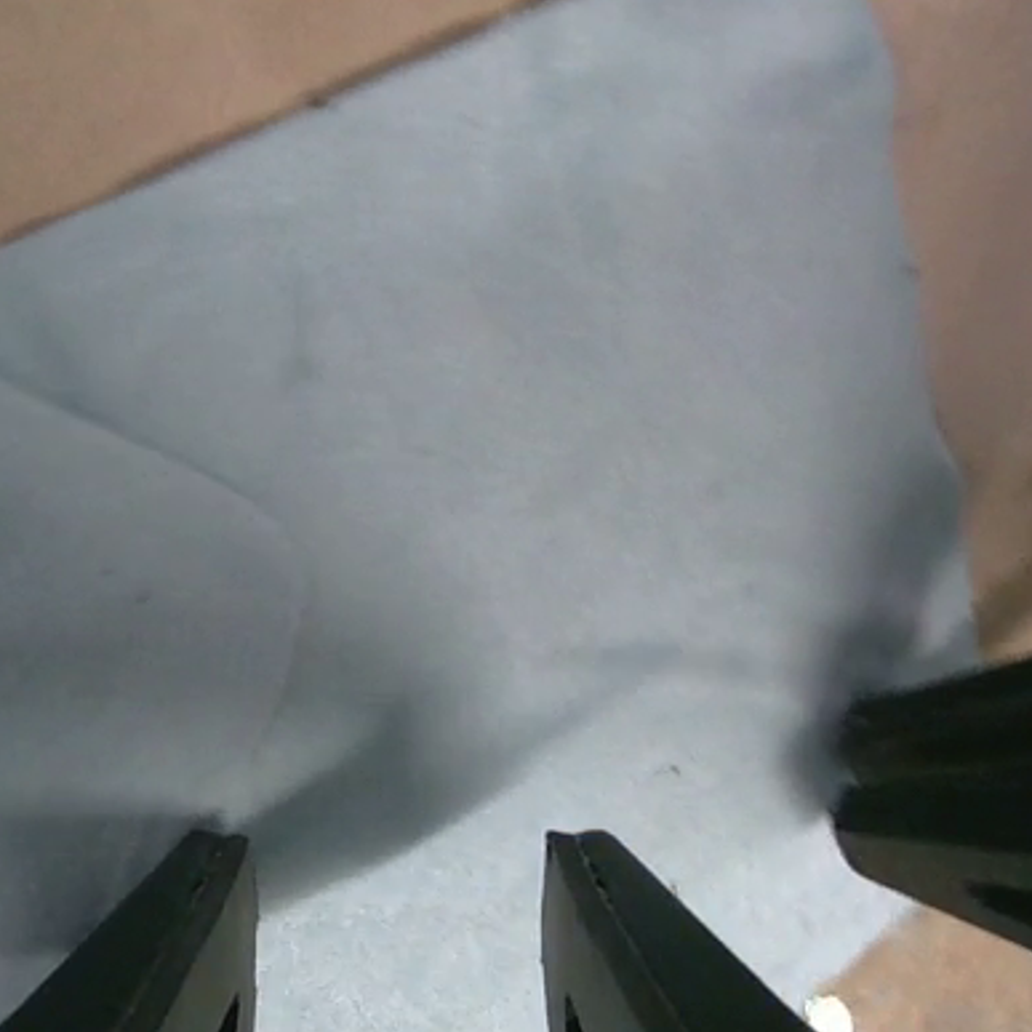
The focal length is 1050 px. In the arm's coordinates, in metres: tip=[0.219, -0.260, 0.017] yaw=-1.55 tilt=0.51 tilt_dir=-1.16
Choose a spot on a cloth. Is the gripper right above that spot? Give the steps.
Cloth: at (436, 462)
Spot straight below the gripper: (360, 843)
Offset right in the image ≈ 0.009 m
Offset up in the image ≈ 0.037 m
Image right, in the arm's axes = (cos(yaw), sin(yaw)) = (cos(-1.55), sin(-1.55)) = (0.021, -1.000)
Image up, in the arm's axes = (-sin(yaw), cos(yaw)) = (1.000, 0.021)
Move = offset right × image right + offset up × image up = 0.009 × (0.021, -1.000) + 0.037 × (1.000, 0.021) = (0.037, -0.008) m
Target = tip + move = (0.219, -0.260) + (0.037, -0.008) = (0.256, -0.268) m
Length of the move = √(0.037² + (-0.008)²) = 0.038 m
Lined up (within 0.02 m)? 0.038 ≥ 0.02, so no
